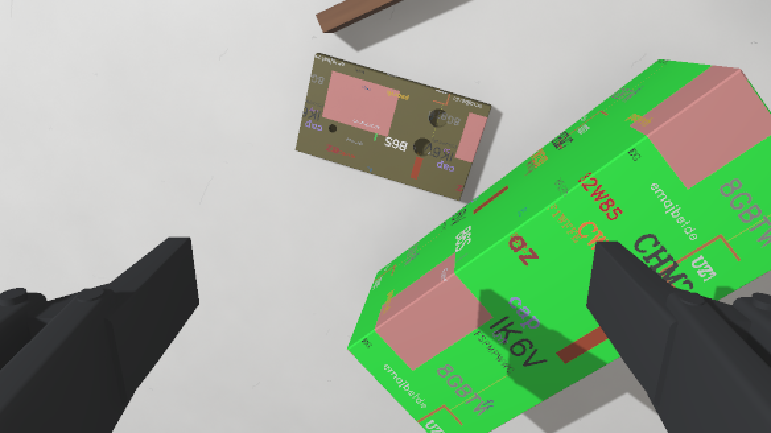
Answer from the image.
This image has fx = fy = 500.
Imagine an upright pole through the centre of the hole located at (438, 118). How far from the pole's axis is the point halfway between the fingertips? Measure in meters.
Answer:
0.014
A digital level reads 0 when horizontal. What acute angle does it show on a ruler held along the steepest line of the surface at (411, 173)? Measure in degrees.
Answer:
0
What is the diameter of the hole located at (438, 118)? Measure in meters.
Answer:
0.012
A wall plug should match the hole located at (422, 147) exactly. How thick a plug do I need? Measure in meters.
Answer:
0.012
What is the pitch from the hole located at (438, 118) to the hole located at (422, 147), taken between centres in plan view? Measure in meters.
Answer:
0.021
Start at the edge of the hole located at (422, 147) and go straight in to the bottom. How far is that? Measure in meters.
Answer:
0.008
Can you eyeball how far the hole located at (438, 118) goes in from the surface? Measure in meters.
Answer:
0.006
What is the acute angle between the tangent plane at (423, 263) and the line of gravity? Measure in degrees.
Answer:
0
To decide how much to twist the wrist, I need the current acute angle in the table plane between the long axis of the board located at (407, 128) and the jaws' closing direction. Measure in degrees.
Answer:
15
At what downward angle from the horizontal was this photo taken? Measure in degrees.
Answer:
68
